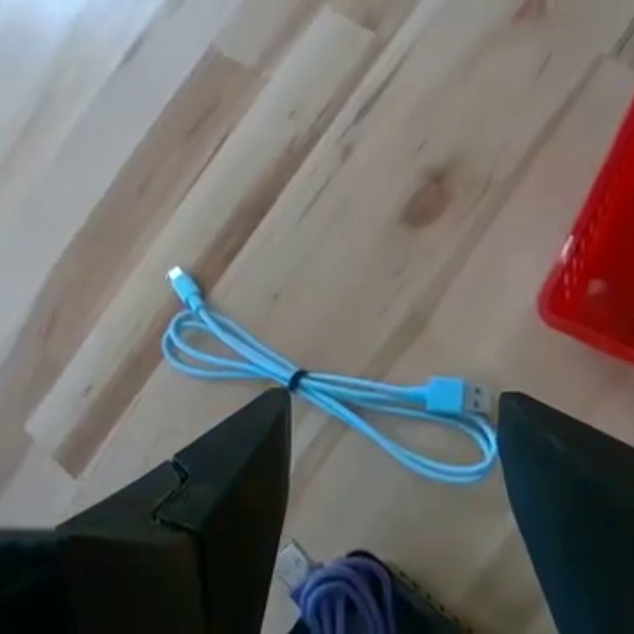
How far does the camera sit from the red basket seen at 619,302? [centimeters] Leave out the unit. 25
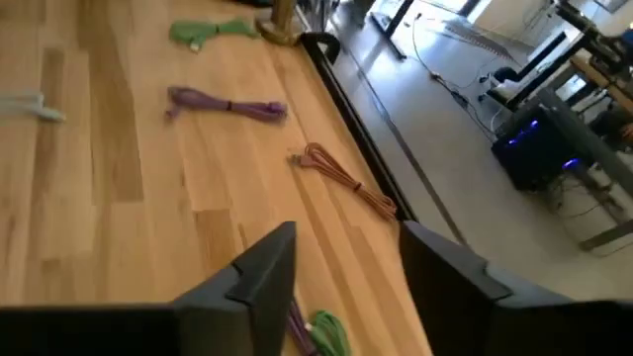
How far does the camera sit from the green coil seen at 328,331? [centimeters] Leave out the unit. 32
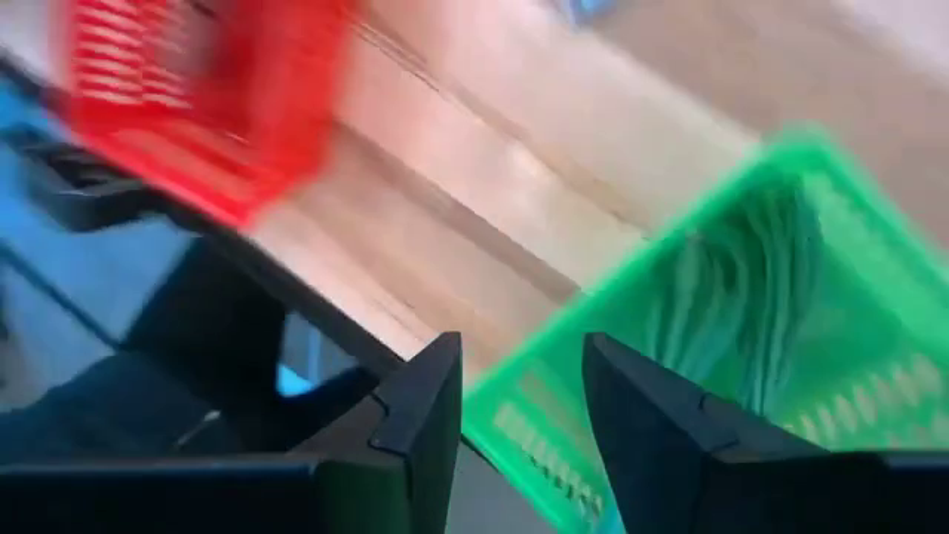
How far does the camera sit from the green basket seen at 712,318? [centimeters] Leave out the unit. 19
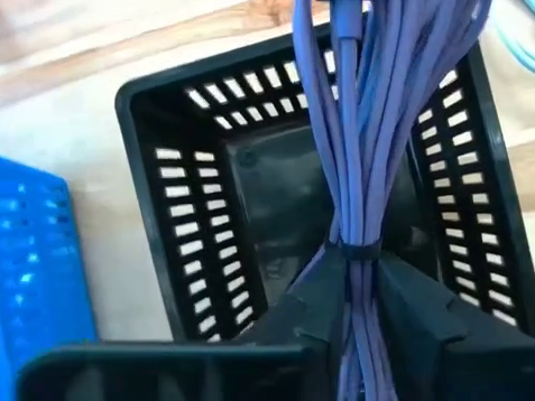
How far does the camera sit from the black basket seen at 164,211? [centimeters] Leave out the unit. 12
